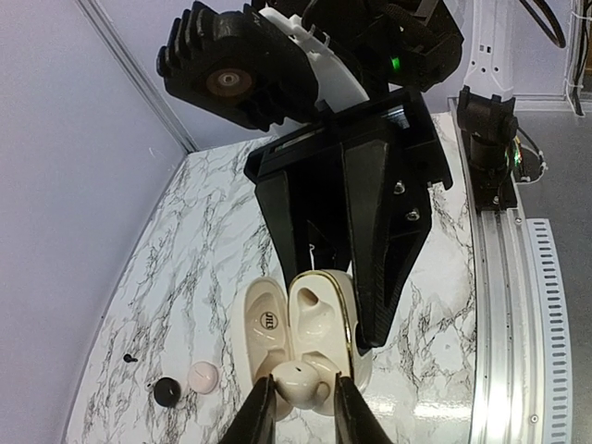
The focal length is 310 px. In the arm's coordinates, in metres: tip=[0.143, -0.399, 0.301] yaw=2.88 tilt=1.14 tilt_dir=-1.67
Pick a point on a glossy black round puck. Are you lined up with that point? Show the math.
Glossy black round puck: at (167, 388)
Spot straight below the gripper: (304, 390)
Error right in the picture ≈ -0.323 m
Error up in the picture ≈ 0.049 m
Picture right, in the arm's axes = (cos(yaw), sin(yaw)) = (cos(2.88), sin(2.88)) = (-0.966, 0.259)
Picture up, in the arm's axes = (-sin(yaw), cos(yaw)) = (-0.259, -0.966)
Move = error right * picture right + error up * picture up = -0.323 * (-0.966, 0.259) + 0.049 * (-0.259, -0.966) = (0.299, -0.131) m
Target = tip + move = (0.143, -0.399) + (0.299, -0.131) = (0.442, -0.530) m
Length of the move = sqrt(0.299^2 + (-0.131)^2) = 0.326 m
Lined up (within 0.02 m)? 0.326 >= 0.02, so no
